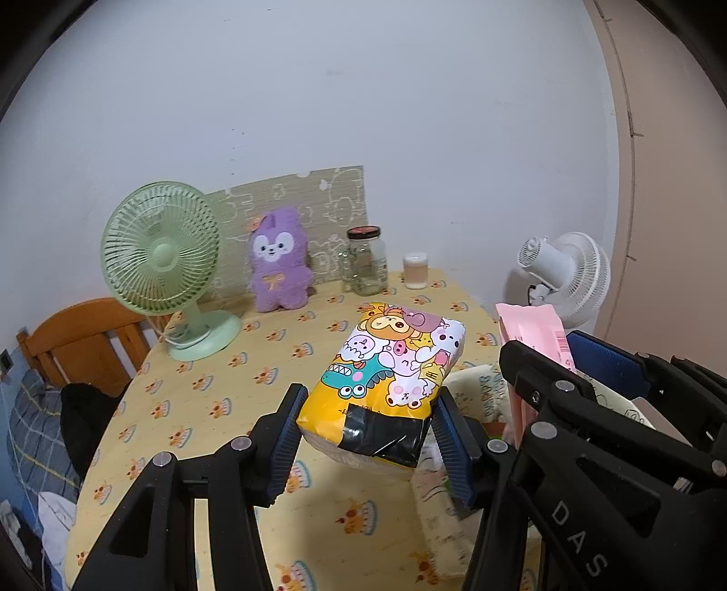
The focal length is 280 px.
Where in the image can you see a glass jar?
(366, 262)

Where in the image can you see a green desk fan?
[164, 255]

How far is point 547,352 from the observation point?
0.116 m

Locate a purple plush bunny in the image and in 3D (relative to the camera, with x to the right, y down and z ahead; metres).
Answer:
[280, 264], at (-0.176, -0.109, 0.546)

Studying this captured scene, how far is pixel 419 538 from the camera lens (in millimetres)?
183

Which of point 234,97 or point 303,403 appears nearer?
point 303,403

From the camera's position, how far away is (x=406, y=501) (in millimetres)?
218

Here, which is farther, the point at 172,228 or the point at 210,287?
the point at 210,287

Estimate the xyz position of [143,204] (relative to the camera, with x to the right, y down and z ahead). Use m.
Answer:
(-0.325, -0.165, 0.285)

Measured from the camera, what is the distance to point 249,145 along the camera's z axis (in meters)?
0.499

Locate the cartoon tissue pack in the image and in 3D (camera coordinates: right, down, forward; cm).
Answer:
[386, 378], at (0.8, 2.3, 10.7)

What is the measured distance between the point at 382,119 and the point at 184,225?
48.7 centimetres

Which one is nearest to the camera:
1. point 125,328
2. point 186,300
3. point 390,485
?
point 390,485

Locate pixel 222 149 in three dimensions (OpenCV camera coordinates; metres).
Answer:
(-0.325, -0.379, 0.486)

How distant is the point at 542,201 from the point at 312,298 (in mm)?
755

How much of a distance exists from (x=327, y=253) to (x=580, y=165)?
923 mm

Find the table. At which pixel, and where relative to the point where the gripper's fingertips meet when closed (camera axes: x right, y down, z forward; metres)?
(205, 409), offset (-0.231, 0.097, 0.208)

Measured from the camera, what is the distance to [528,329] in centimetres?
12.4

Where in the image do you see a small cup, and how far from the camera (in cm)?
[416, 271], 59.5 cm

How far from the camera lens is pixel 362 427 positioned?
0.093 metres

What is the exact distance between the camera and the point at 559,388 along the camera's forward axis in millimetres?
70

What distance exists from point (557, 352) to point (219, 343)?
52.1cm

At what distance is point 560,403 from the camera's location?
6.2cm
